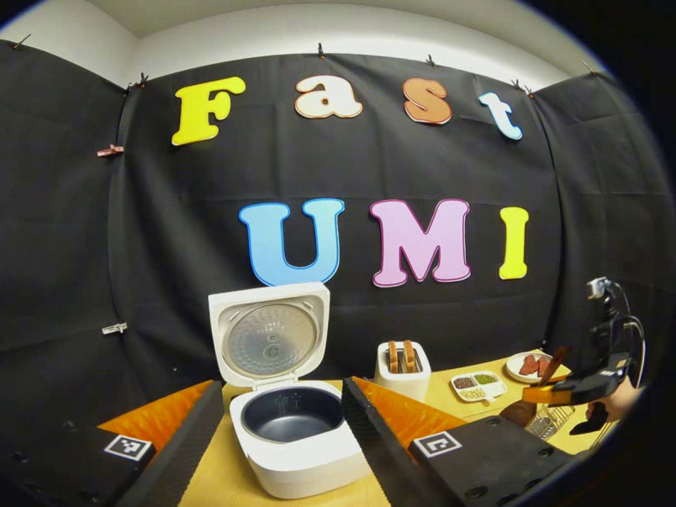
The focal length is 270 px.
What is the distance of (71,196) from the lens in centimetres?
51.0

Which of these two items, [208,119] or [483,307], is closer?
[208,119]

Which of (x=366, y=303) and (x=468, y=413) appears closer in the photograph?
(x=468, y=413)

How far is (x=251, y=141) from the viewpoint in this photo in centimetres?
78.8

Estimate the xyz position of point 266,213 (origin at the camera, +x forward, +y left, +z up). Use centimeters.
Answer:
(80.3, 21.9, 14.4)

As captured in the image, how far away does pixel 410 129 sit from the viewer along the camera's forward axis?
831 mm

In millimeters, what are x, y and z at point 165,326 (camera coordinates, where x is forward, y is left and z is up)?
(763, 588, -295)

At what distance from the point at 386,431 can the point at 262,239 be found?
77.7 centimetres

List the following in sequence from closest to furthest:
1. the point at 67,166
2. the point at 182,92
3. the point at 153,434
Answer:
the point at 153,434, the point at 67,166, the point at 182,92

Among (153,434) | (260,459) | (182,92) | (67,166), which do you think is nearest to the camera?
(153,434)

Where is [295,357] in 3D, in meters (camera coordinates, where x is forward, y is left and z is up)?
(0.537, 0.083, -0.256)

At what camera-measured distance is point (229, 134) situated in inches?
30.60

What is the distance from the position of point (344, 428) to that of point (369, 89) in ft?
3.585

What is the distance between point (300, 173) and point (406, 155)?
36.3 cm

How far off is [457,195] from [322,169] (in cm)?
46.9

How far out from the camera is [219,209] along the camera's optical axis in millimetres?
789

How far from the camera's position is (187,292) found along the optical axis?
2.548 ft

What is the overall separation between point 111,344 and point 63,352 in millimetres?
209

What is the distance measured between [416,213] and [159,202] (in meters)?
0.856

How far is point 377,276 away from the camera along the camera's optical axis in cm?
84.5

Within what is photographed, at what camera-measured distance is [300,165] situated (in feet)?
2.658

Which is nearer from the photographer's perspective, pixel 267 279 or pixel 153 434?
pixel 153 434

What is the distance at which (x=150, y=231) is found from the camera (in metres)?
0.748
